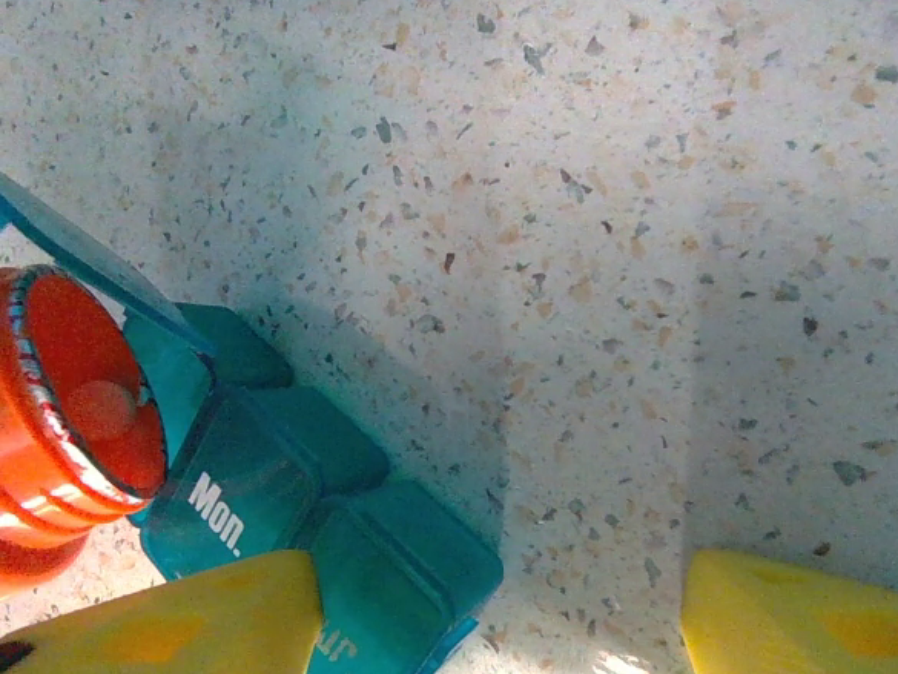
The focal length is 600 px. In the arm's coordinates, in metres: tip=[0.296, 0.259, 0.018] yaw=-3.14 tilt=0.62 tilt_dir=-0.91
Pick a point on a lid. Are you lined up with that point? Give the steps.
Lid: pixel (77, 252)
Spot straight below the gripper: (529, 556)
Error right in the picture: about -0.059 m
Error up in the picture: about 0.051 m
Picture right, in the arm's axes = (cos(yaw), sin(yaw)) = (cos(-3.14), sin(-3.14)) = (-1.000, -0.002)
Picture up, in the arm's axes = (-sin(yaw), cos(yaw)) = (0.002, -1.000)
Move = error right * picture right + error up * picture up = -0.059 * (-1.000, -0.002) + 0.051 * (0.002, -1.000) = (0.059, -0.051) m
Target = tip + move = (0.296, 0.259) + (0.059, -0.051) = (0.355, 0.208) m
Distance to move = sqrt(0.059^2 + (-0.051)^2) = 0.078 m
Lined up (within 0.02 m)? 0.078 >= 0.02, so no
